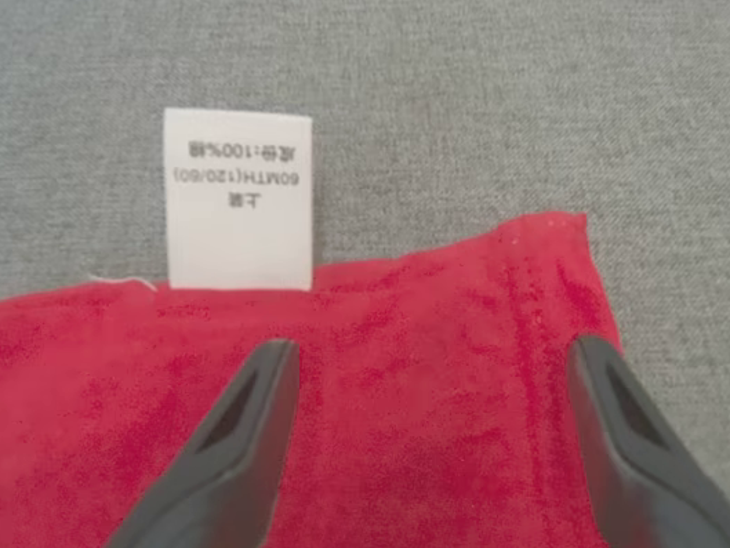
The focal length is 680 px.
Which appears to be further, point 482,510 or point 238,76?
point 238,76

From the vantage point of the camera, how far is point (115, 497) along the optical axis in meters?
0.123

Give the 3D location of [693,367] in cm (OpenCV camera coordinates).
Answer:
(6.6, 1.8, 12.7)

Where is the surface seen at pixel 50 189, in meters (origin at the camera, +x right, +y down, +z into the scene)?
(-0.066, -0.018, 0.157)

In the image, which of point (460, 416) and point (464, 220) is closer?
point (460, 416)

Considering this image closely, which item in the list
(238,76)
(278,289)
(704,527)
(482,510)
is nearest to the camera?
(704,527)

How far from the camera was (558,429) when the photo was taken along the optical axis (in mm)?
123

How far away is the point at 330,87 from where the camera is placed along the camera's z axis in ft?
0.560

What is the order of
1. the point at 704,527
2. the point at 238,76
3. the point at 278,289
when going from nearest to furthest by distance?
the point at 704,527, the point at 278,289, the point at 238,76

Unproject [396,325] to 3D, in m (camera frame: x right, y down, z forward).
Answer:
(0.007, 0.010, 0.137)

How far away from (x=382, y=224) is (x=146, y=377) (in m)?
0.056

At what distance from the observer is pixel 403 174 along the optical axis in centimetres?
15.5

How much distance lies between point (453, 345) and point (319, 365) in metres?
0.027

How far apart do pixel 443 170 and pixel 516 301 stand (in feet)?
0.120

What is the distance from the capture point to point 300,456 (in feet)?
0.407

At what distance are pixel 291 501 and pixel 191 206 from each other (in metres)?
0.056

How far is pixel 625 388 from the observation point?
9.0cm

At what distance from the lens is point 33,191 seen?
0.157 meters

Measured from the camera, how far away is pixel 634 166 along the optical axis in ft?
0.507

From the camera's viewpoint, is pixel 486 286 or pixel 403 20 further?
pixel 403 20

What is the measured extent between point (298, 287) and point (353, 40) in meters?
0.075

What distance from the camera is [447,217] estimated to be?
14.8 centimetres

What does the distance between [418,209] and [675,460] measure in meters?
0.086
